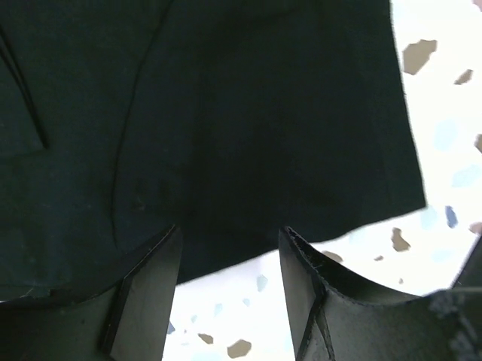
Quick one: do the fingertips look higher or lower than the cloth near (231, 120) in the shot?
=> lower
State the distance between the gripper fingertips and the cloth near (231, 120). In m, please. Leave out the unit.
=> 0.06
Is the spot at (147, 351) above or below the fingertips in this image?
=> below
